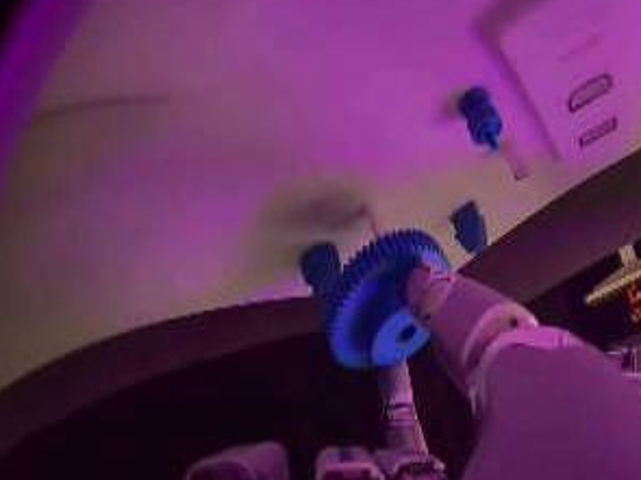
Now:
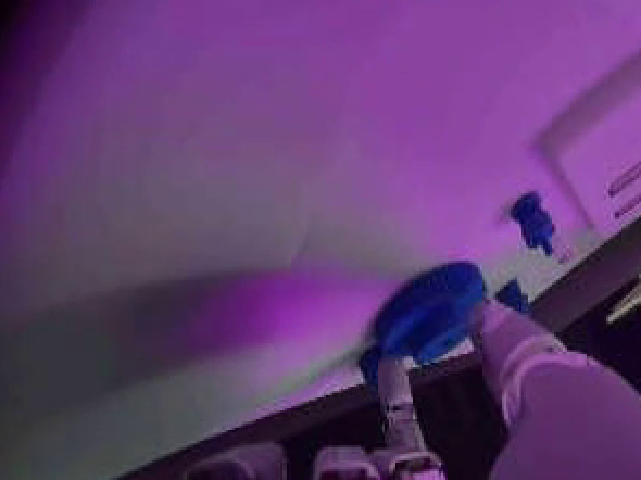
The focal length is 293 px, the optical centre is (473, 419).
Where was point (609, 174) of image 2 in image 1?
[567, 82]
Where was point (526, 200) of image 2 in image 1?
[473, 94]
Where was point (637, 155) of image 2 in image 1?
[598, 64]
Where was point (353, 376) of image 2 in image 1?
[297, 284]
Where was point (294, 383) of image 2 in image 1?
[232, 276]
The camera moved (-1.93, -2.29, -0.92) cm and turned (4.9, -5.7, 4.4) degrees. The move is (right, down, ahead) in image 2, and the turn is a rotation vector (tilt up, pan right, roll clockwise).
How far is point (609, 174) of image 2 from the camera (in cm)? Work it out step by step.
Match in image 1: (567, 82)
Lens distortion: too large to triangulate
Depth by eye ≈ 10.1 cm
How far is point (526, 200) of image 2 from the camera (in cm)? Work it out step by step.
Match in image 1: (473, 94)
Lens distortion: too large to triangulate
Depth by eye ≈ 10.4 cm
